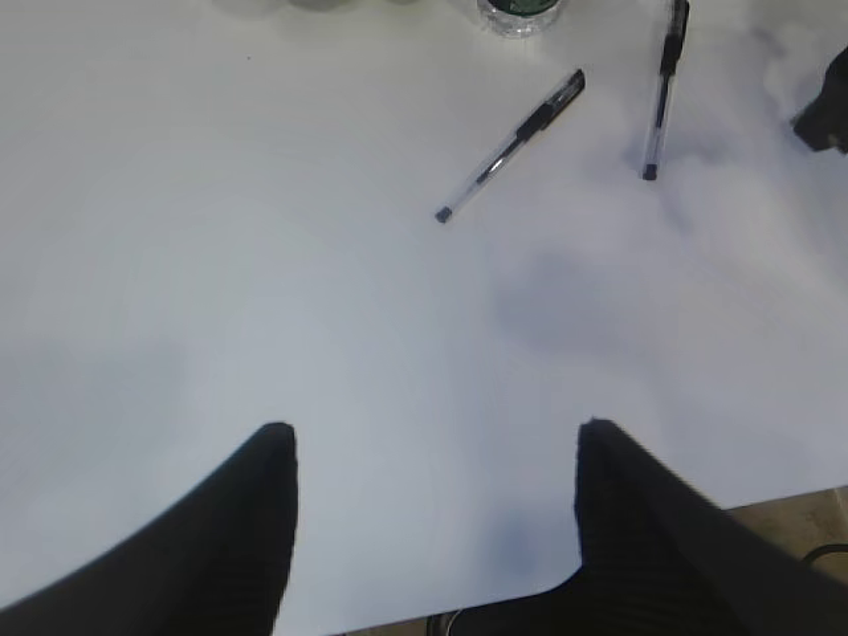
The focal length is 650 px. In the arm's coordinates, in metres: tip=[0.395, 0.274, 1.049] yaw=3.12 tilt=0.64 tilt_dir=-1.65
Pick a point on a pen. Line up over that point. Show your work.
Pen: at (573, 85)
Where the gripper would land: (406, 472)
Error right in the picture ≈ 0.110 m
Error up in the picture ≈ 0.263 m
Picture right, in the arm's axes = (cos(yaw), sin(yaw)) = (cos(3.12), sin(3.12)) = (-1.000, 0.022)
Picture up, in the arm's axes = (-sin(yaw), cos(yaw)) = (-0.022, -1.000)
Move = error right × picture right + error up × picture up = 0.110 × (-1.000, 0.022) + 0.263 × (-0.022, -1.000) = (-0.116, -0.261) m
Goal = tip + move = (0.395, 0.274) + (-0.116, -0.261) = (0.279, 0.013) m
Length of the move = √((-0.116)² + (-0.261)²) = 0.286 m
Lined up to begin with (within 0.02 m)? 0.286 ≥ 0.02, so no
